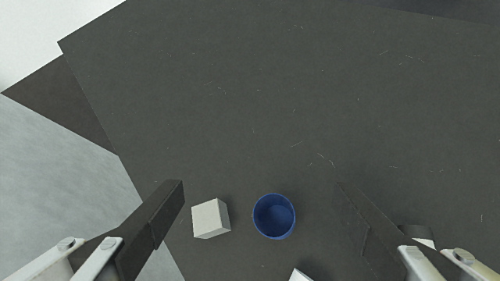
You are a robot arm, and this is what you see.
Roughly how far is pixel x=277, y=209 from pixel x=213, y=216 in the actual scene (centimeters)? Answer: roughly 9.5 centimetres
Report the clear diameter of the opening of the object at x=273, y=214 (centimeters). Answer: roughly 4.9 centimetres
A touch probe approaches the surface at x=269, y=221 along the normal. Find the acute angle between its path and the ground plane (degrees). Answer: roughly 90°
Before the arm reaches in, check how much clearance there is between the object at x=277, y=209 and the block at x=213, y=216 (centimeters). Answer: roughly 4.7 centimetres
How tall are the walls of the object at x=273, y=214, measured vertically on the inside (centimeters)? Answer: roughly 5.6 centimetres
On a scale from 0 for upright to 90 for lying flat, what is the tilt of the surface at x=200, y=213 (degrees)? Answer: roughly 90°
